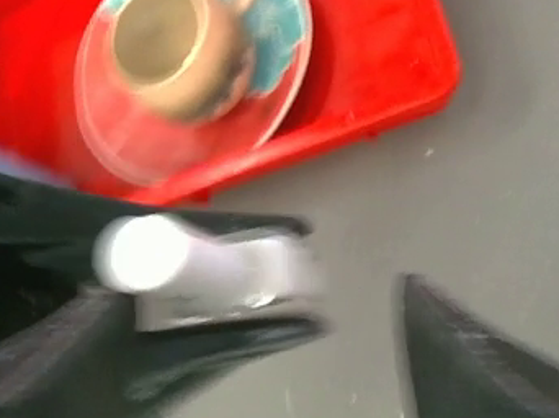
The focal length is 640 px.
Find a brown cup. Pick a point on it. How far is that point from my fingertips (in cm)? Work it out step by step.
Where the fingertips would meet: at (269, 286), depth ≈ 14.9 cm
Brown cup: at (175, 38), depth ≈ 48.8 cm
Forward = object depth − fingertip depth = 48.8 − 14.9 = 33.9 cm
Right of the fingertips ≈ -8.0 cm
Down from the fingertips ≈ -14.3 cm
Total distance = √(forward² + right² + down²) = √(33.9² + (-8.0)² + (-14.3)²) = 37.7 cm
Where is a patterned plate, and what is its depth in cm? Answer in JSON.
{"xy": [143, 146], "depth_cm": 53.9}
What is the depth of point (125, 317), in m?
0.135
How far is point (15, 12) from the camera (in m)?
0.644
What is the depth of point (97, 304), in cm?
12.0
